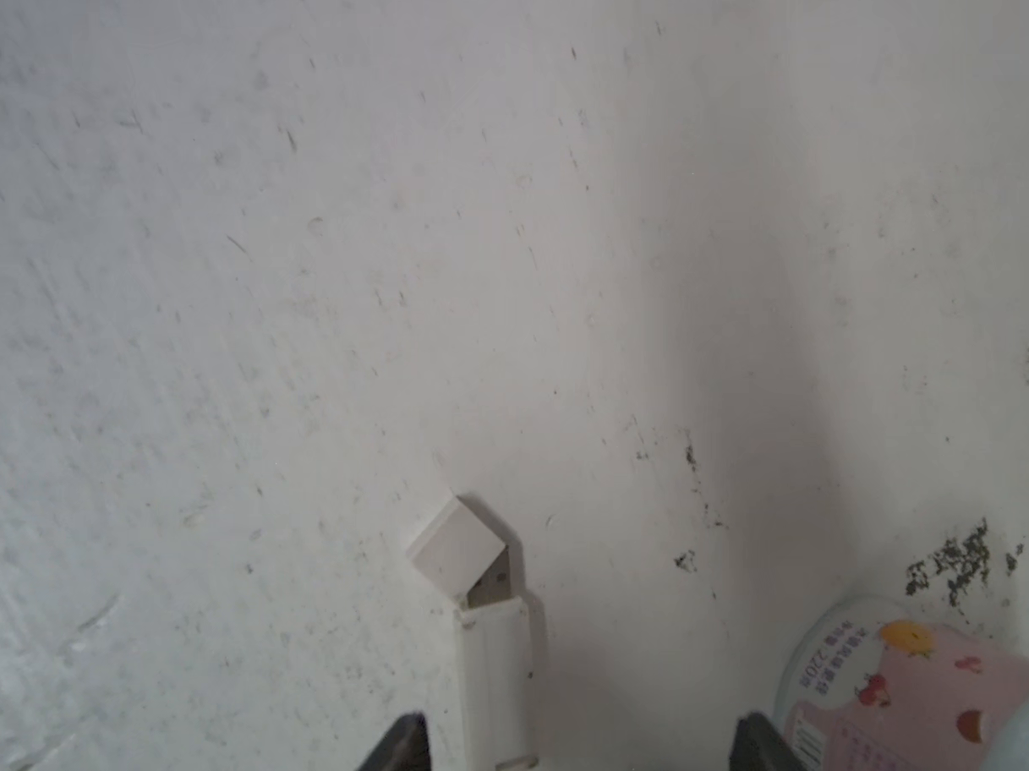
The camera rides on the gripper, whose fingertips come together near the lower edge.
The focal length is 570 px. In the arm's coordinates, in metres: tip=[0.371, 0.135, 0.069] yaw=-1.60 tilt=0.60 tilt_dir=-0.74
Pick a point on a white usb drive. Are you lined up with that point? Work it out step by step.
White usb drive: pixel (495, 691)
Spot straight below the gripper: (504, 640)
Error right in the picture ≈ -0.002 m
Error up in the picture ≈ -0.012 m
Picture right, in the arm's axes = (cos(yaw), sin(yaw)) = (cos(-1.60), sin(-1.60)) = (-0.029, -1.000)
Picture up, in the arm's axes = (-sin(yaw), cos(yaw)) = (1.000, -0.029)
Move = error right × picture right + error up × picture up = -0.002 × (-0.029, -1.000) + (-0.012) × (1.000, -0.029) = (-0.012, 0.002) m
New position = tip + move = (0.371, 0.135) + (-0.012, 0.002) = (0.359, 0.137) m
Distance to move = √((-0.012)² + 0.002²) = 0.012 m
Lined up (within 0.02 m)? 0.012 < 0.02, so yes
